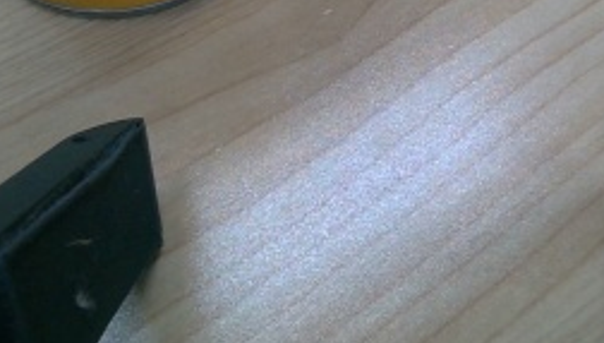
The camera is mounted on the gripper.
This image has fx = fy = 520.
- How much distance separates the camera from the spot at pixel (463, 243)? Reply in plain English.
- Looking through the camera, the spot at pixel (463, 243) is about 0.095 meters away.
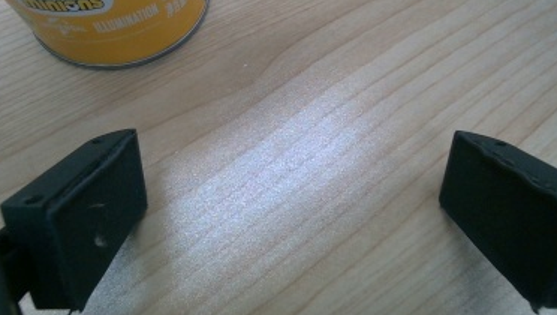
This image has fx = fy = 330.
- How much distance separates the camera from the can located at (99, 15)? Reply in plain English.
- Looking through the camera, the can located at (99, 15) is about 0.094 meters away.
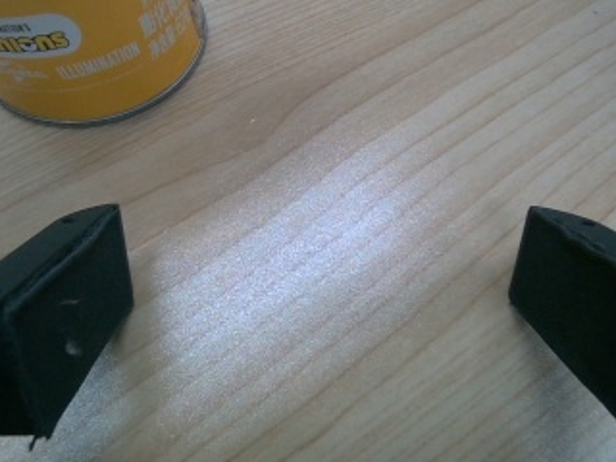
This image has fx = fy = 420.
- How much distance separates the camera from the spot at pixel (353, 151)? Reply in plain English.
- Looking through the camera, the spot at pixel (353, 151) is about 0.116 meters away.
